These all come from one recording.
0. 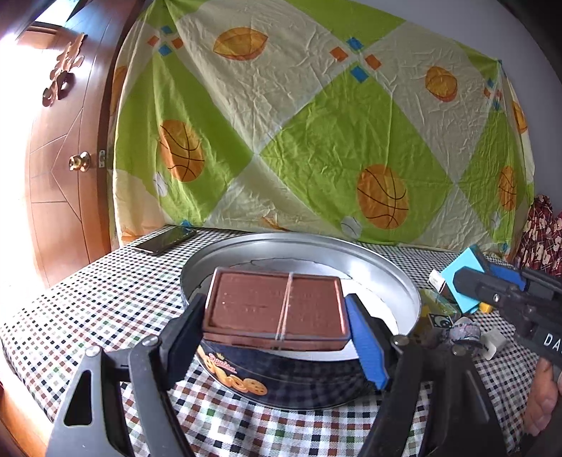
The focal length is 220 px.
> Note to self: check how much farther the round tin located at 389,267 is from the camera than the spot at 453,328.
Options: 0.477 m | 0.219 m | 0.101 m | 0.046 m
0.101 m
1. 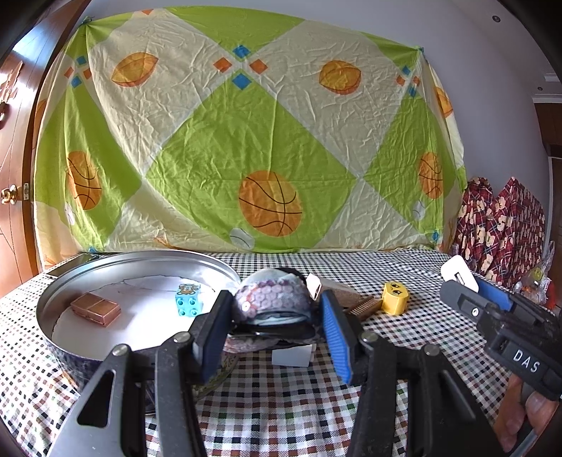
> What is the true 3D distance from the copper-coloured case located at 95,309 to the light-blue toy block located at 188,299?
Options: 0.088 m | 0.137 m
0.137 m
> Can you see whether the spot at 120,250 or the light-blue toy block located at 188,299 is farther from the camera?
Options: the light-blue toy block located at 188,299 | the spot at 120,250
the spot at 120,250
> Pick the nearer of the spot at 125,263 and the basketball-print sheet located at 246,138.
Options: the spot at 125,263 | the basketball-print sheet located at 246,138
the spot at 125,263
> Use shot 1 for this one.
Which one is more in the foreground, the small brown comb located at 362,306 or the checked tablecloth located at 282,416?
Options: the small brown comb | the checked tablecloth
the checked tablecloth
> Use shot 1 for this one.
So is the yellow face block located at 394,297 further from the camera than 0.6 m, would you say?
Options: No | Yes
No
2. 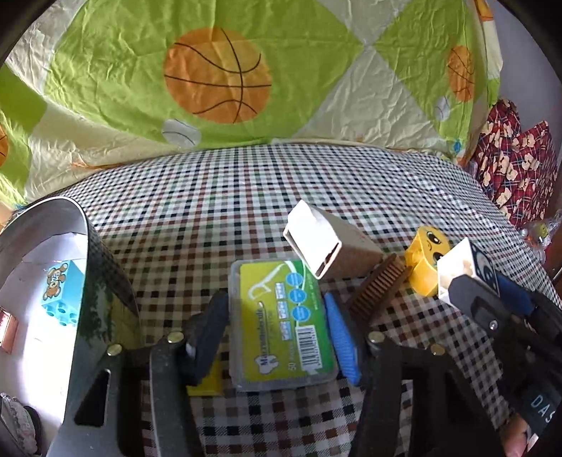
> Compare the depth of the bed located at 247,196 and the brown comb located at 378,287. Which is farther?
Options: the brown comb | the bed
the bed
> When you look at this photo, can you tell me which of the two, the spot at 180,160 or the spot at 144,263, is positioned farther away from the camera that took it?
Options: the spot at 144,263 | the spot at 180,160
the spot at 180,160
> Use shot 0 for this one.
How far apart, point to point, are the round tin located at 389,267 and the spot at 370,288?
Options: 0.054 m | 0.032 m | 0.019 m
0.054 m
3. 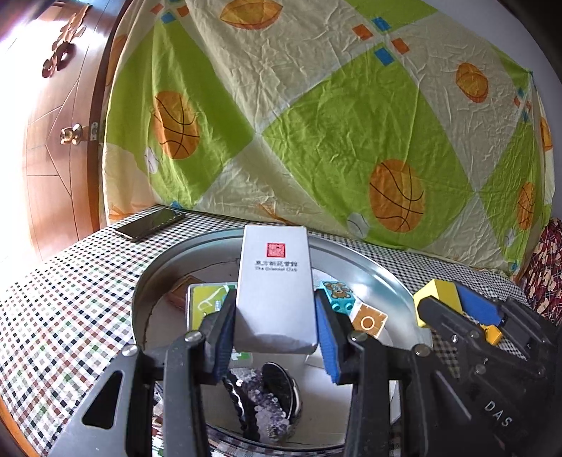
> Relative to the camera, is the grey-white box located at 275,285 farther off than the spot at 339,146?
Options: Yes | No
No
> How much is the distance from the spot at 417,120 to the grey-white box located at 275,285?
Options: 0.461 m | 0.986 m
0.461 m
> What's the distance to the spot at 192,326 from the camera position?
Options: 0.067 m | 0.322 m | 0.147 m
0.147 m
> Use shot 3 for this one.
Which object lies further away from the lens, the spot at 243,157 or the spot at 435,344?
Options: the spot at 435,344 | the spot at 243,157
the spot at 243,157
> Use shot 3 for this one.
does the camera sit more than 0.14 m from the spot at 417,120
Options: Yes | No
Yes
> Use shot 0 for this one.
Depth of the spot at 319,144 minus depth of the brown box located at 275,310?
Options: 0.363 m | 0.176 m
0.363 m
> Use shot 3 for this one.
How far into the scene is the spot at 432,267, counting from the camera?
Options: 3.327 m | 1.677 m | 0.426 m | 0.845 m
0.426 m
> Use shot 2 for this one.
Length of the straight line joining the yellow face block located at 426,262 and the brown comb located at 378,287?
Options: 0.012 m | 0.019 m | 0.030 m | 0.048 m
0.048 m
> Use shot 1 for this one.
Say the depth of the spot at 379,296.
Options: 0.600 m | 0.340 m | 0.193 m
0.340 m
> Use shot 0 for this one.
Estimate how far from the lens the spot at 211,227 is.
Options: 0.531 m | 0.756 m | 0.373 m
0.531 m
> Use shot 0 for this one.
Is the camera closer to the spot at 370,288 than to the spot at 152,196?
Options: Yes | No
Yes
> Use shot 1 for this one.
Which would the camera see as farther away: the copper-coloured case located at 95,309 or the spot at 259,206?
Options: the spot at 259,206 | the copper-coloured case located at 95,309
the spot at 259,206
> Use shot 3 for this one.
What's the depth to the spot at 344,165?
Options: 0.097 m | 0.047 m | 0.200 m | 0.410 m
0.410 m
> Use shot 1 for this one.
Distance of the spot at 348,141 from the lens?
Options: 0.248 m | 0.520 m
0.520 m
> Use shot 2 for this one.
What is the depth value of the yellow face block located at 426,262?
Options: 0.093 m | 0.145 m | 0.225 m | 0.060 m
0.145 m
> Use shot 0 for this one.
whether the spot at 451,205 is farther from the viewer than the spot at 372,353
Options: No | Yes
Yes
